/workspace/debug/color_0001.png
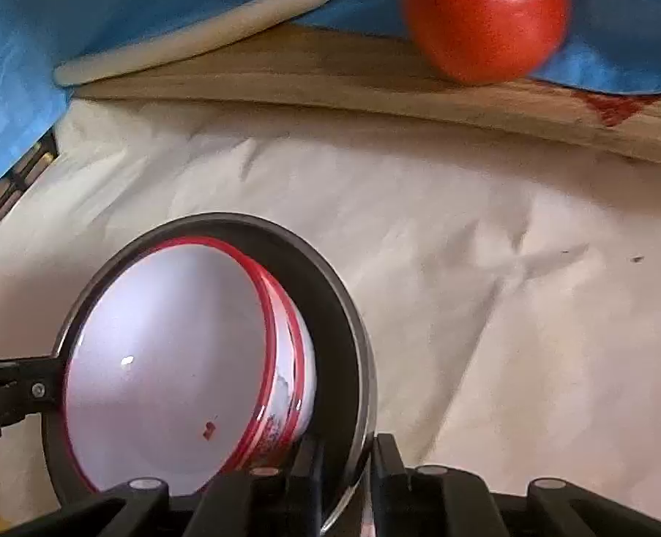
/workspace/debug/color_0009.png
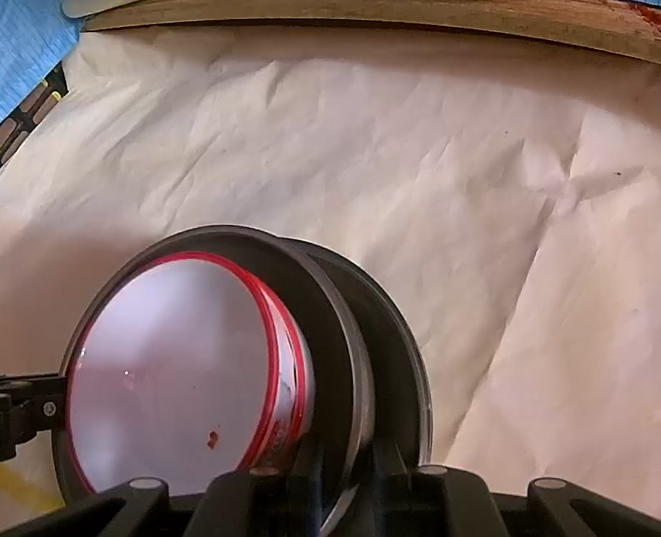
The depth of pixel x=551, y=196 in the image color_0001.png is 9.8 inches.
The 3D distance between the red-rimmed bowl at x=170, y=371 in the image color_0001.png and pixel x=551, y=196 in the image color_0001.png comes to 7.6 inches.
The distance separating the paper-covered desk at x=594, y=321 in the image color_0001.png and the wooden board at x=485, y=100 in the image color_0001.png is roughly 4.2 inches.
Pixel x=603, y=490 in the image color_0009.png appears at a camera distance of 6.3 inches.
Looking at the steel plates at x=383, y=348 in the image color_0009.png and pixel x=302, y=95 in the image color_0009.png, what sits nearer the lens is the steel plates at x=383, y=348 in the image color_0009.png.
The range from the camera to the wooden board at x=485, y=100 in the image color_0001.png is 8.6 inches.
